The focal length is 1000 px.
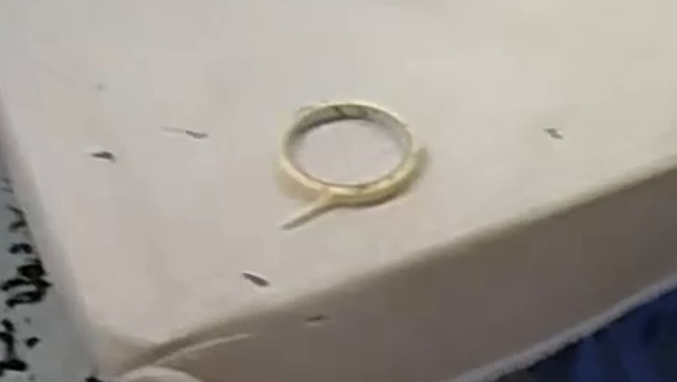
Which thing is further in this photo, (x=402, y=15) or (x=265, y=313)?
(x=402, y=15)

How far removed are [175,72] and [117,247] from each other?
0.159m

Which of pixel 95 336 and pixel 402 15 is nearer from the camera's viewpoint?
pixel 95 336

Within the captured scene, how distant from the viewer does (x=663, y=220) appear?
0.855m

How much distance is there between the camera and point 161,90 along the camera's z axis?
2.294 feet

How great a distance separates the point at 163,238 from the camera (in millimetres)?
619

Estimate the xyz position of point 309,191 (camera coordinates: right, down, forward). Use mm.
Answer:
(-17, 1, 625)

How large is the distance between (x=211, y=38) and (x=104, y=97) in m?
0.105

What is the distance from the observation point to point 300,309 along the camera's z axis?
0.566m

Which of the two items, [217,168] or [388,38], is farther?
[388,38]

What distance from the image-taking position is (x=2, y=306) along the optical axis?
59.25 inches

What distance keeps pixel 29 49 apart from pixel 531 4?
1.392ft

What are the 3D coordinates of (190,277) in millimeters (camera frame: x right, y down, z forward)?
(-88, 52, 606)

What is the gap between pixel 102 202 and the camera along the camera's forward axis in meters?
0.628

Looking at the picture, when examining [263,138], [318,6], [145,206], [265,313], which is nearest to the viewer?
[265,313]

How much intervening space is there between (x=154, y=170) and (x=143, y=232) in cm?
5.3

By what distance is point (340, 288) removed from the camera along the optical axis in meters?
0.573

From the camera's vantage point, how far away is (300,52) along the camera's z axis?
0.790 m

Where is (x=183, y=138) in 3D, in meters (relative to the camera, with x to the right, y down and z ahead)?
(-0.103, -0.035, 0.679)

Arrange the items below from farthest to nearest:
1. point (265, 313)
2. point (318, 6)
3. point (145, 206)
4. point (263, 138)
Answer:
point (318, 6) > point (263, 138) > point (145, 206) > point (265, 313)

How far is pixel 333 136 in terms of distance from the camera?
0.674 m

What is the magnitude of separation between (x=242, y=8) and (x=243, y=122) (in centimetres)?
12.2

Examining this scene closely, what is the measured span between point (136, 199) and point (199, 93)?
110mm
